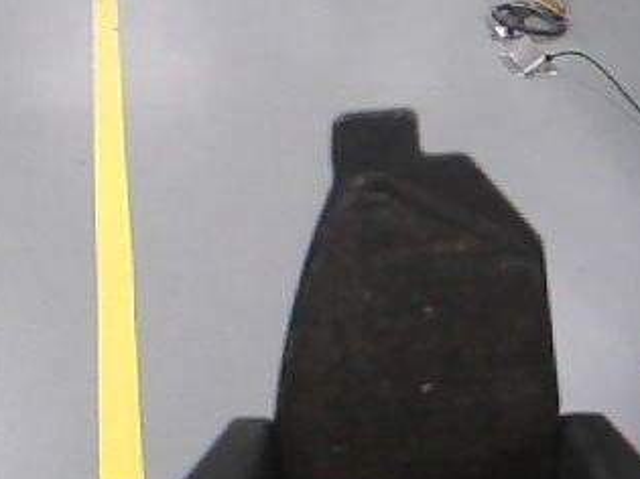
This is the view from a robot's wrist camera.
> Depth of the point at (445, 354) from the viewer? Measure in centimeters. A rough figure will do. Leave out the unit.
12
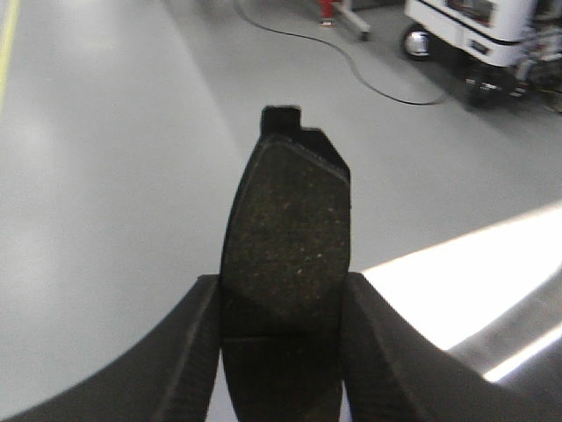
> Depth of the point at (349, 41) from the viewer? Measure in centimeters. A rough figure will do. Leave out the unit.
262
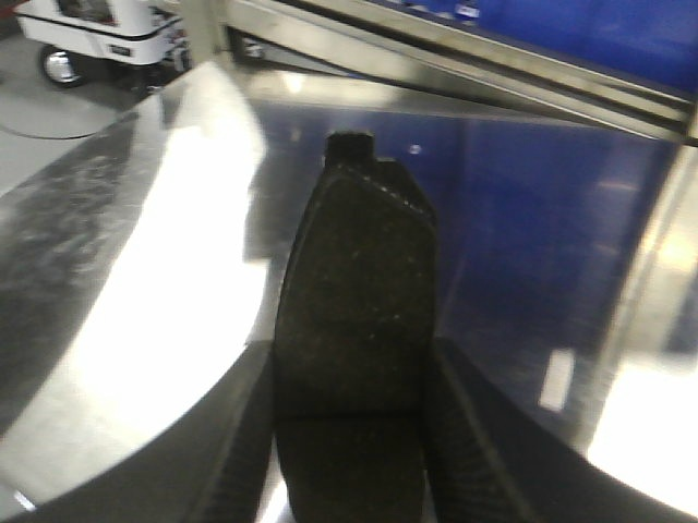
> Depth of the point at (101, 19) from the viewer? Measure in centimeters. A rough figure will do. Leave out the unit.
203
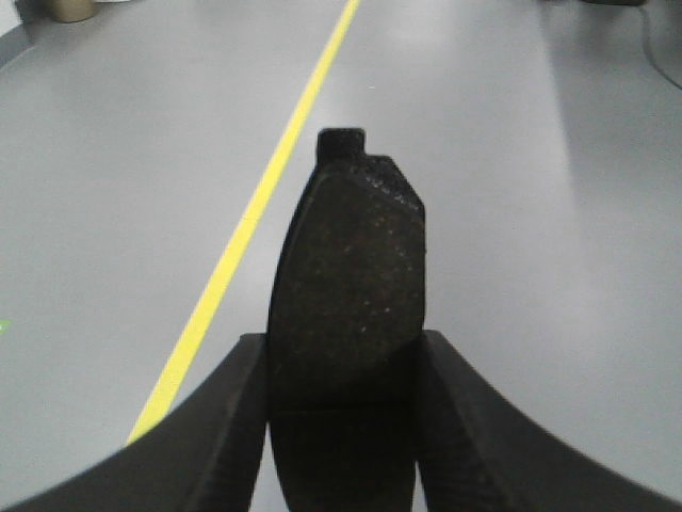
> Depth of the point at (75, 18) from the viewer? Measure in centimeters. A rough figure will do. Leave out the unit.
286
